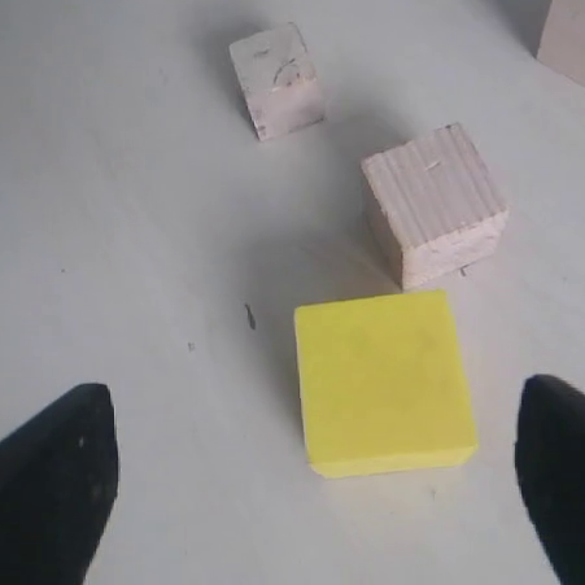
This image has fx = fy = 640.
> How wide is the large pale wood cube at (436,208) where the fingers would close on it? Answer in a sentence.
Width-wise, the large pale wood cube at (436,208) comes in at 5.9 cm.
> Could you check which is nearer to the camera, the large pale wood cube at (436,208) or the bright yellow cube at (384,393)? Answer in a sentence.
Measured from the camera, the closer of the large pale wood cube at (436,208) and the bright yellow cube at (384,393) is the bright yellow cube.
> how far the large pale wood cube at (436,208) from the bright yellow cube at (384,393)
Answer in a sentence.
The distance from the large pale wood cube at (436,208) to the bright yellow cube at (384,393) is 8.7 cm.
